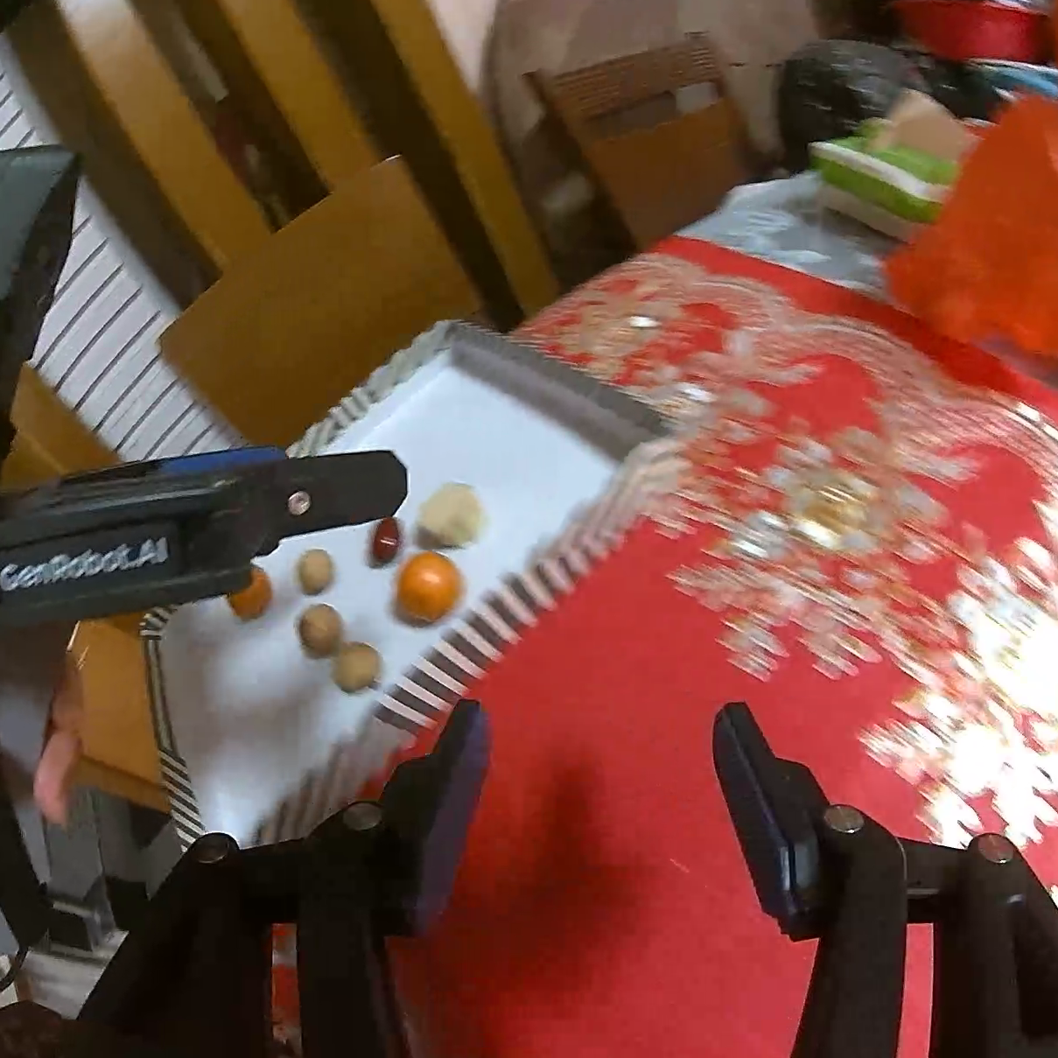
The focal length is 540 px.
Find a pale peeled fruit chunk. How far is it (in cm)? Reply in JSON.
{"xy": [454, 516], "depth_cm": 26.3}
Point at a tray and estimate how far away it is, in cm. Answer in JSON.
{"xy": [264, 745], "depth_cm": 24.7}
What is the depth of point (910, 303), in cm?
27.0
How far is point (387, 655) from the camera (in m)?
0.254
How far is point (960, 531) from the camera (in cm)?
20.3
